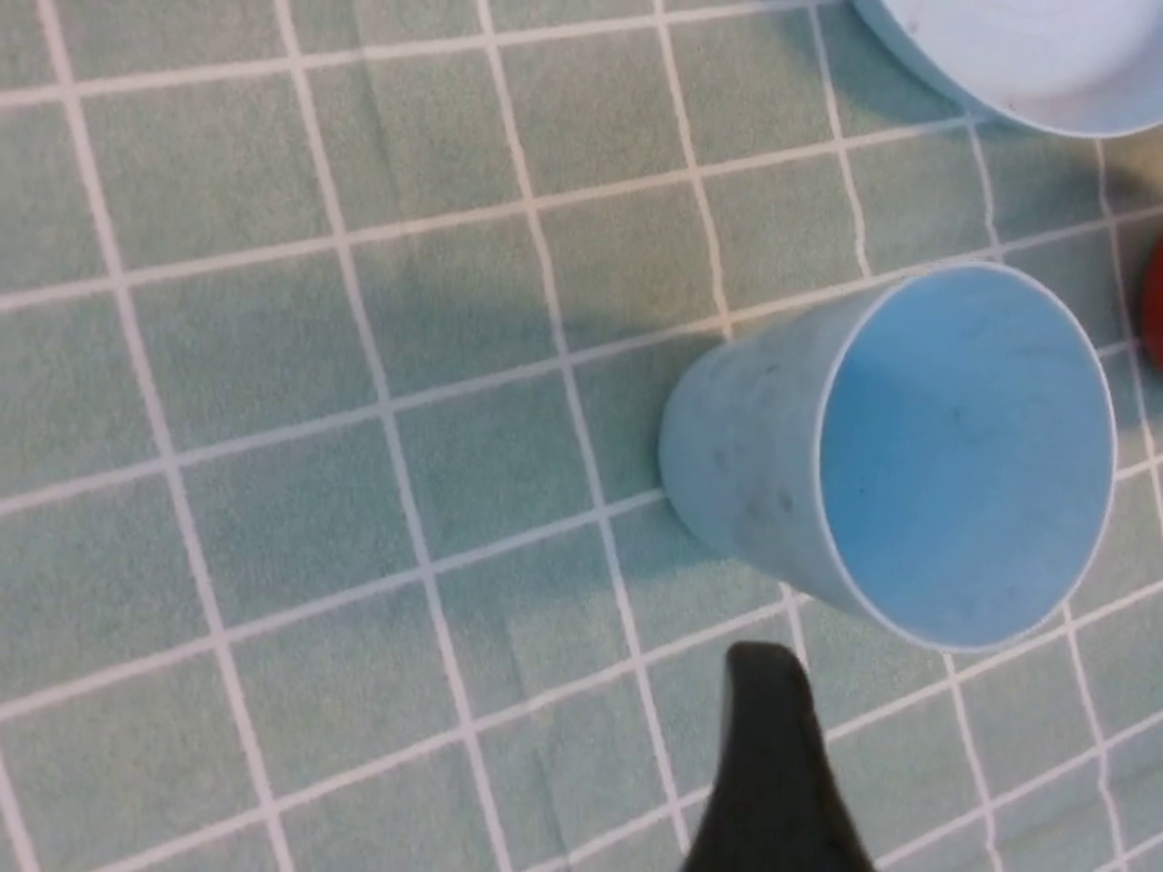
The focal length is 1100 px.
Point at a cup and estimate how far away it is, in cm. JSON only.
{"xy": [898, 449], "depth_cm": 28.1}
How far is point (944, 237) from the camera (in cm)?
31.4
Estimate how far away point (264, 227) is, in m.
0.239
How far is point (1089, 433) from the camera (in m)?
0.232
